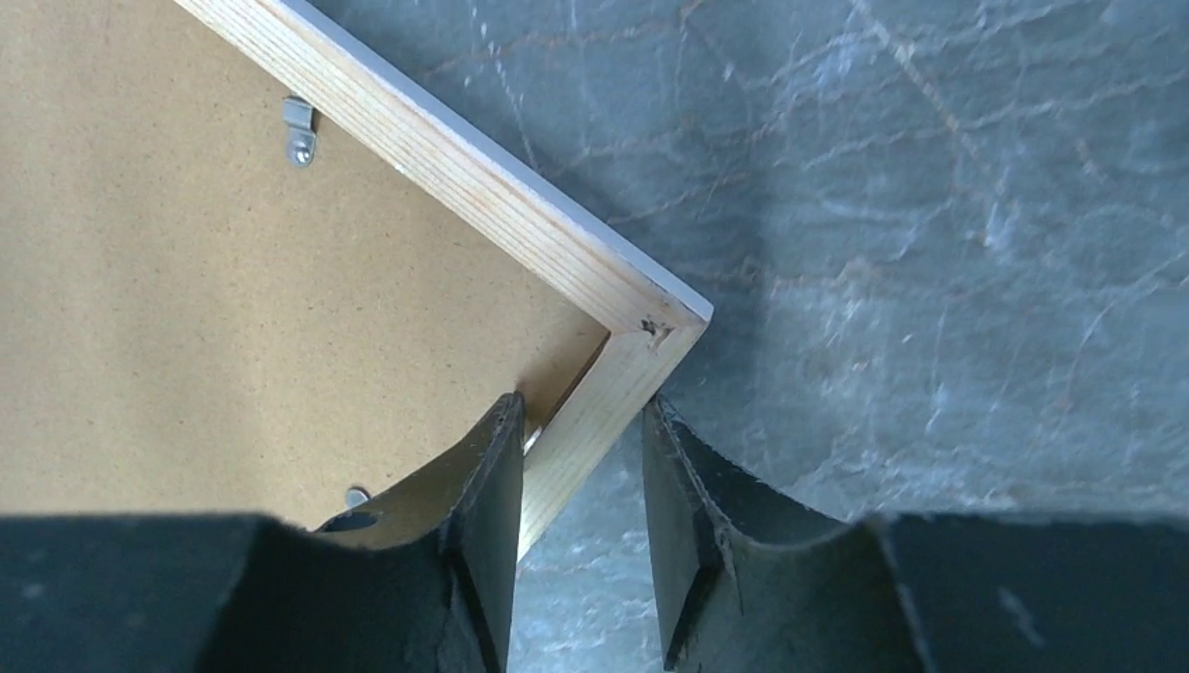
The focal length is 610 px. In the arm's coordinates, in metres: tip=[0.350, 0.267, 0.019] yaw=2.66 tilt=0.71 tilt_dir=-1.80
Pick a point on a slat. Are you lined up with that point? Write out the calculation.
Slat: pixel (463, 182)
Going straight down, the gripper lands at: (584, 406)
Offset right in the picture ≈ -0.025 m
Offset up in the picture ≈ 0.054 m
Picture right, in the arm's axes = (cos(yaw), sin(yaw)) = (cos(2.66), sin(2.66)) = (-0.886, 0.463)
Picture up, in the arm's axes = (-sin(yaw), cos(yaw)) = (-0.463, -0.886)
Move = offset right * picture right + offset up * picture up = -0.025 * (-0.886, 0.463) + 0.054 * (-0.463, -0.886) = (-0.003, -0.059) m
Target = tip + move = (0.350, 0.267) + (-0.003, -0.059) = (0.347, 0.208) m
Length of the move = sqrt((-0.003)^2 + (-0.059)^2) = 0.059 m
Lined up (within 0.02 m)? 0.059 >= 0.02, so no
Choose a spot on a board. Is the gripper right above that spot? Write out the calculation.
Board: pixel (168, 253)
Going straight down, the gripper lands at: (584, 406)
Offset right in the picture ≈ -0.116 m
Offset up in the picture ≈ 0.036 m
Picture right, in the arm's axes = (cos(yaw), sin(yaw)) = (cos(2.66), sin(2.66)) = (-0.886, 0.463)
Picture up, in the arm's axes = (-sin(yaw), cos(yaw)) = (-0.463, -0.886)
Move = offset right * picture right + offset up * picture up = -0.116 * (-0.886, 0.463) + 0.036 * (-0.463, -0.886) = (0.086, -0.086) m
Target = tip + move = (0.350, 0.267) + (0.086, -0.086) = (0.436, 0.181) m
Length of the move = sqrt(0.086^2 + (-0.086)^2) = 0.122 m
Lined up (within 0.02 m)? 0.122 >= 0.02, so no
